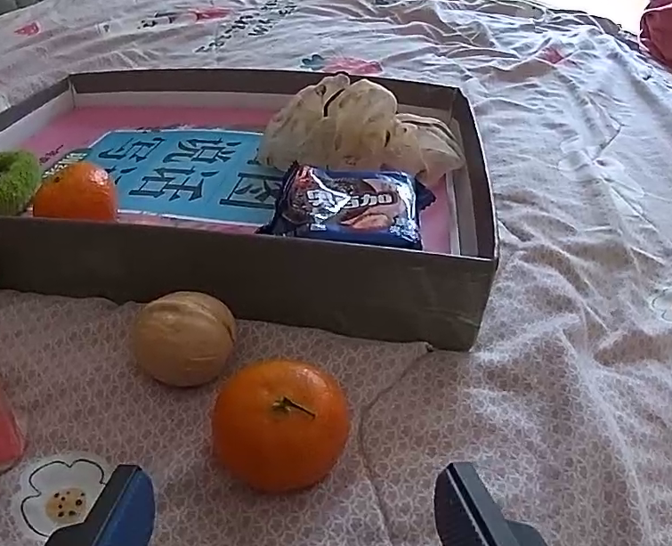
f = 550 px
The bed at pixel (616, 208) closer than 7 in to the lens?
no
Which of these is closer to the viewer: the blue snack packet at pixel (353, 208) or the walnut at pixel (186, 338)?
the walnut
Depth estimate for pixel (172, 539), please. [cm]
13.2 cm
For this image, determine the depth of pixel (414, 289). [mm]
186 mm
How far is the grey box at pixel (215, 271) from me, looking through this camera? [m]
0.192 m
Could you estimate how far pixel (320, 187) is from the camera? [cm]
21.9 cm
